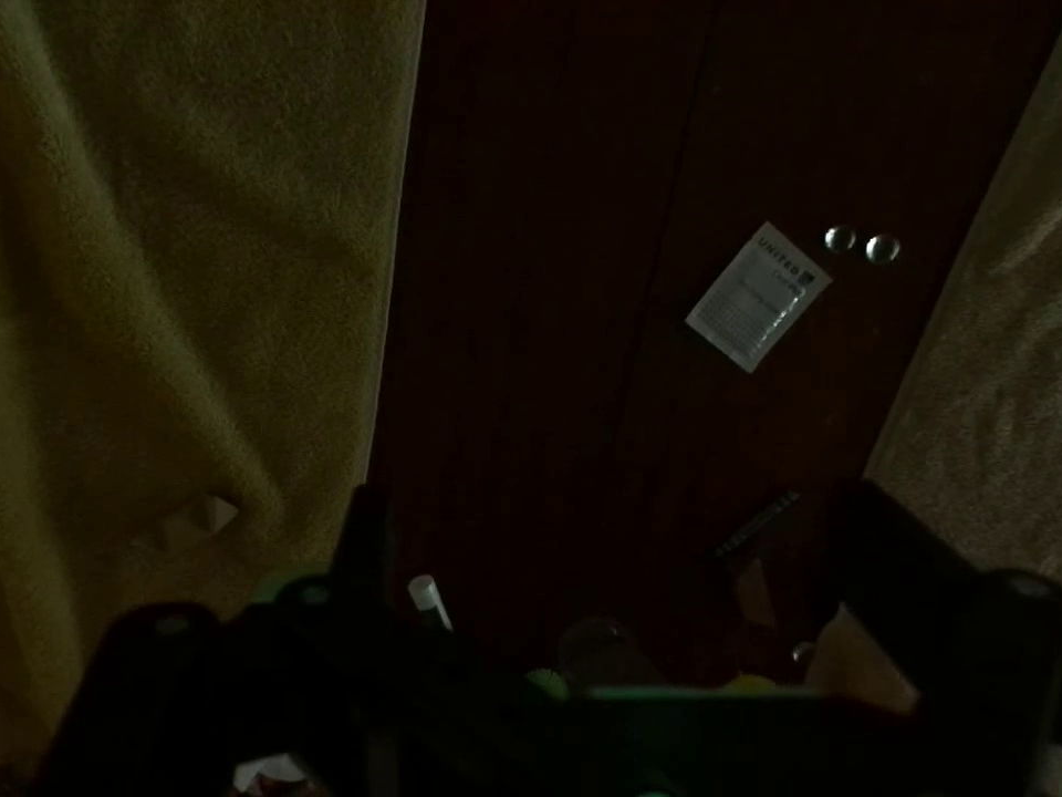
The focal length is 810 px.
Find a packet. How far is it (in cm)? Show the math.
Position in the image: (757, 297)
Edge pixels: (715, 346), (799, 249)
Apparent size = sqrt((799 - 715)**2 + (346 - 249)**2) = 128 px
Real size ~ 7.7 cm
Depth = focal length * real size / apparent size = 810 * 7.7 / 128 = 48.7 cm
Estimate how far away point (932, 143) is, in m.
0.485
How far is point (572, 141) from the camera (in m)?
0.464
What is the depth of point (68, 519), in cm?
51.2
